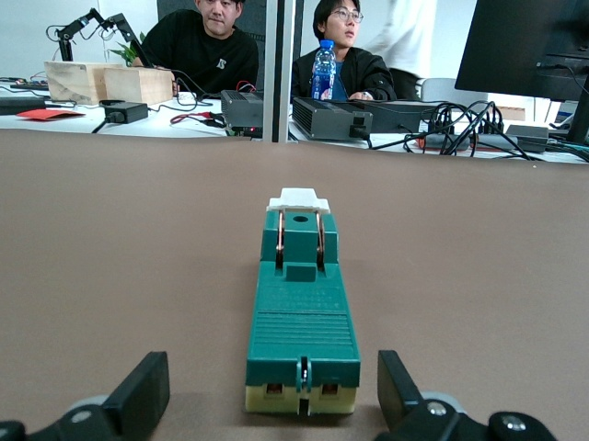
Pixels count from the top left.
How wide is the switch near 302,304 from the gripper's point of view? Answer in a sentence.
Measured across, the switch near 302,304 comes to 0.041m.
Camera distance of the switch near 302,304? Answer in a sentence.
Relative to the camera, the switch near 302,304 sits at a depth of 0.155m.
